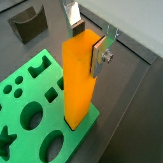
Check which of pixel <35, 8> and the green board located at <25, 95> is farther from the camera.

pixel <35, 8>

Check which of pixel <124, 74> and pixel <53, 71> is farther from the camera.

pixel <124, 74>

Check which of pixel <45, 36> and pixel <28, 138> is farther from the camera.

pixel <45, 36>

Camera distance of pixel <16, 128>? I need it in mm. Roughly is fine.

221 mm

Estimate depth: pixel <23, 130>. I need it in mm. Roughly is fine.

221 mm

